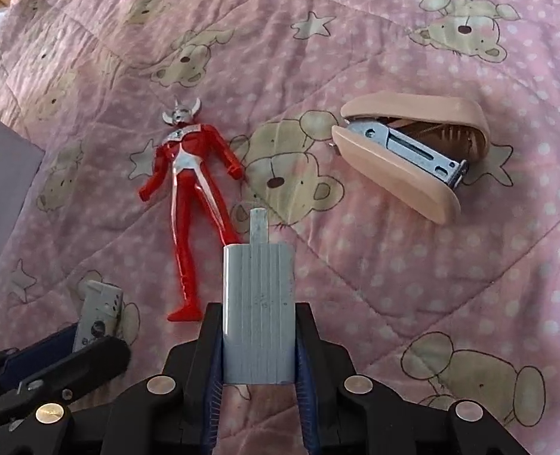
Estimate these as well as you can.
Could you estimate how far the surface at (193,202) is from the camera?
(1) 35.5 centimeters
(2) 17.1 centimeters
(2) 17.1 centimeters

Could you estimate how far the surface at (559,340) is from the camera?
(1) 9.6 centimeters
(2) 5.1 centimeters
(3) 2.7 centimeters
(1) 9.6 centimeters

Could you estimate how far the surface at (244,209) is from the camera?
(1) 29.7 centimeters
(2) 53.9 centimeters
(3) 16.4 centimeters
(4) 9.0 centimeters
(3) 16.4 centimeters

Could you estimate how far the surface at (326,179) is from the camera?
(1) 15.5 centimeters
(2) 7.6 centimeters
(1) 15.5 centimeters

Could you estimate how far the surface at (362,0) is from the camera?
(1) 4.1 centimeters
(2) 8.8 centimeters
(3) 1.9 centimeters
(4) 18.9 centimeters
(4) 18.9 centimeters

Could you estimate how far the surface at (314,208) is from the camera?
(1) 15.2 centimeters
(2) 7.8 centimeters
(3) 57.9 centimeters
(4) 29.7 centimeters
(1) 15.2 centimeters

